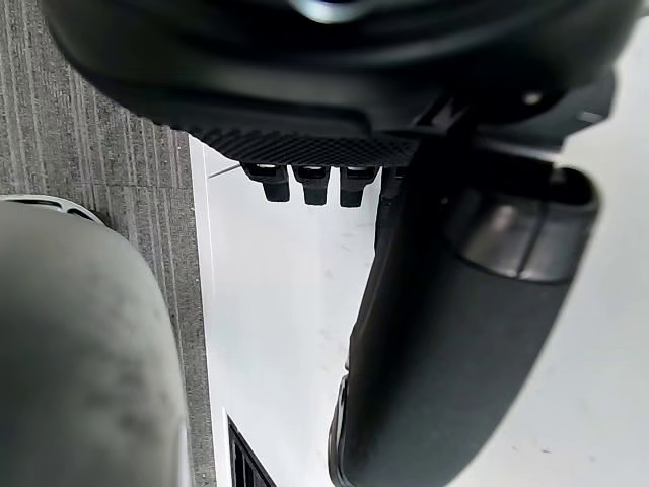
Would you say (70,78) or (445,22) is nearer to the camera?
(445,22)

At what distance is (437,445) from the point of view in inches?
2.20

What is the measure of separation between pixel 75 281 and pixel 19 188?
55.9 centimetres

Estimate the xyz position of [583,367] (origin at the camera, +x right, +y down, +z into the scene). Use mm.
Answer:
(91, 41, 114)

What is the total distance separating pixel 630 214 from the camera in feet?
0.330

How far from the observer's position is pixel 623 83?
98 mm

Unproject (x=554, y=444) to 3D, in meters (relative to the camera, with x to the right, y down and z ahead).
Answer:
(0.088, 0.076, 0.124)

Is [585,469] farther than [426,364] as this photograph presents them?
Yes

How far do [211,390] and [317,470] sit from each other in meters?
0.462

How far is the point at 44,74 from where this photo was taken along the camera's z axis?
47.4 cm

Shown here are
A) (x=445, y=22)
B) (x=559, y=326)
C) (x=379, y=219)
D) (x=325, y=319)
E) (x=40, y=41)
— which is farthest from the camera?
(x=40, y=41)

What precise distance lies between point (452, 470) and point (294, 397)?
294 millimetres

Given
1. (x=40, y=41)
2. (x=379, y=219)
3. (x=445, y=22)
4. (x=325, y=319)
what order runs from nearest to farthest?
(x=445, y=22), (x=379, y=219), (x=325, y=319), (x=40, y=41)

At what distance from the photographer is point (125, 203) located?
0.562 m

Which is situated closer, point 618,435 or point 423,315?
point 423,315

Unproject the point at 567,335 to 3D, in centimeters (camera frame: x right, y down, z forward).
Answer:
(8.8, 2.9, 11.7)

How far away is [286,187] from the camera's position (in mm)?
154

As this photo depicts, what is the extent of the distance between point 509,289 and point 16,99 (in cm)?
71.9

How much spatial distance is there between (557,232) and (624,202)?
9.5 cm

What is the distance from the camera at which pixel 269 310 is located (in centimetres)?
35.9

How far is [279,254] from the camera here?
32.1 centimetres

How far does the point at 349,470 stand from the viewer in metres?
0.064

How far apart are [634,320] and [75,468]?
18.5 cm
